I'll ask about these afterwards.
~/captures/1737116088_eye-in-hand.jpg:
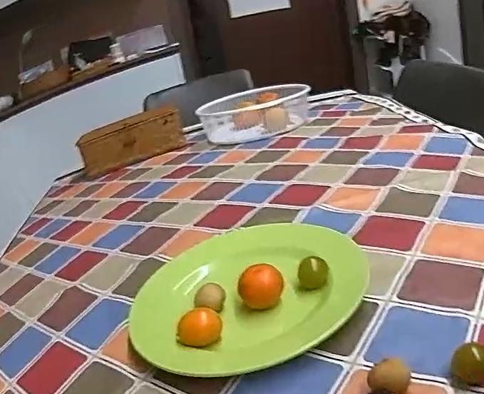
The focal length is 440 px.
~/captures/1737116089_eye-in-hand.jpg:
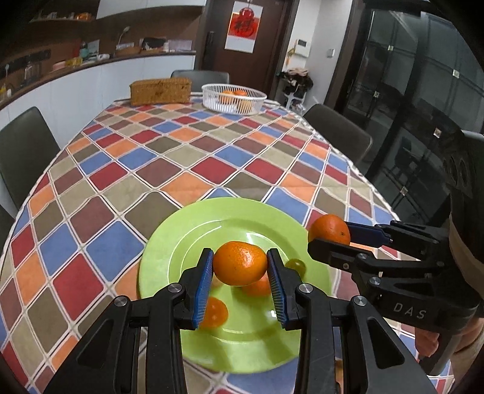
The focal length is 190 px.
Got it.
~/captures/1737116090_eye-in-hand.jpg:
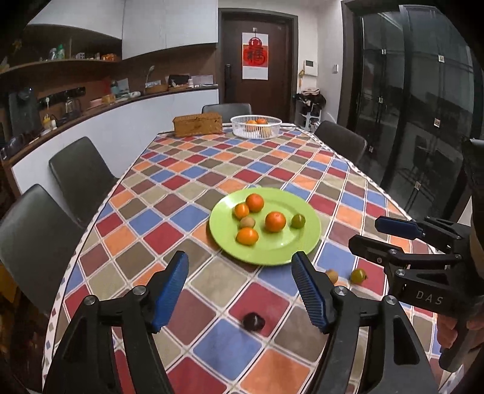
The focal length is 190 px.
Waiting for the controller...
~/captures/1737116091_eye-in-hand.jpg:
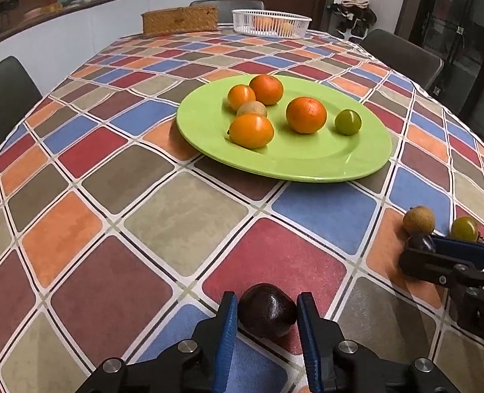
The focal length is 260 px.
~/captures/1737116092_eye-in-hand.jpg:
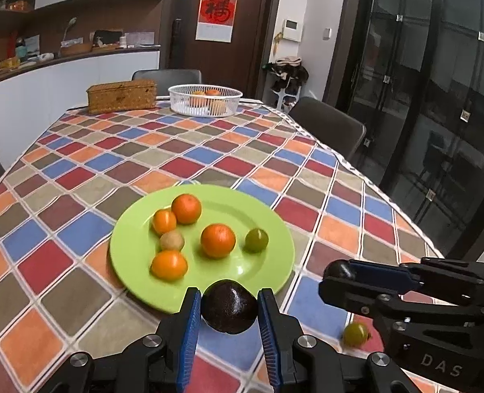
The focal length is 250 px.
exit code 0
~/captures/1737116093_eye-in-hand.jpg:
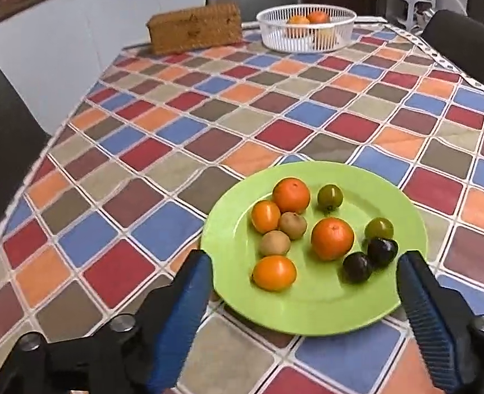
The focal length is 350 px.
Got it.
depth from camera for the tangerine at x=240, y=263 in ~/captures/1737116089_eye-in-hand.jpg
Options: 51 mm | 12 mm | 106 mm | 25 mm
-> 106 mm
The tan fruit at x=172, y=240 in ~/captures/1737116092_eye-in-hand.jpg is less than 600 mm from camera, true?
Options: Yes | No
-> Yes
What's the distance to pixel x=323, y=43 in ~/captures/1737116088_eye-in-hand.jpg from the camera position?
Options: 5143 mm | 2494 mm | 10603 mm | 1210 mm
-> 2494 mm
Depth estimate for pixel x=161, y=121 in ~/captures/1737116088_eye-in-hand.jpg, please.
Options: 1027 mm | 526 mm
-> 1027 mm
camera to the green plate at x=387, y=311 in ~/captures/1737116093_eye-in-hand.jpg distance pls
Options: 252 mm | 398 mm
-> 252 mm
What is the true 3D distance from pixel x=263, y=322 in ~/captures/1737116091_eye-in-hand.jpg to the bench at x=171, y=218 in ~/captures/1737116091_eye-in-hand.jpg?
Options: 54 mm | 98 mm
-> 98 mm
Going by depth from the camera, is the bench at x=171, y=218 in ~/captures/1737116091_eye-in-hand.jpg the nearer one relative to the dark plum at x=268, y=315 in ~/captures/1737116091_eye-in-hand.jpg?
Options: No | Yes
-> No
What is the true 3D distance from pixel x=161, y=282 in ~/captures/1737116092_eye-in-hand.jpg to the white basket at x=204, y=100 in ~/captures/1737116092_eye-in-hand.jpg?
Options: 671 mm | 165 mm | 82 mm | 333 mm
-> 671 mm
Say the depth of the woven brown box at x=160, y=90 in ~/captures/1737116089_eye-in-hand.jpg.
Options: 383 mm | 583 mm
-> 583 mm
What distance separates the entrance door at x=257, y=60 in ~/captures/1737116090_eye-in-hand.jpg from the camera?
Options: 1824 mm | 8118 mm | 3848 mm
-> 1824 mm
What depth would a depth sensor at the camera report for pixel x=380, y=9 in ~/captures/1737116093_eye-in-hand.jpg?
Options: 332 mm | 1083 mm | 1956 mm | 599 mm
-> 1956 mm
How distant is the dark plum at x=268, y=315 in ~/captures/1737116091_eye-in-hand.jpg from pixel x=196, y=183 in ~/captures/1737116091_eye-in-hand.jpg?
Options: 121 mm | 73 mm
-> 121 mm
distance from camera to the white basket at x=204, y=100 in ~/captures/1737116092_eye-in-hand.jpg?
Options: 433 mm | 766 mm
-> 766 mm
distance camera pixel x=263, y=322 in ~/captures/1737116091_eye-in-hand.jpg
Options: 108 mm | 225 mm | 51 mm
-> 108 mm
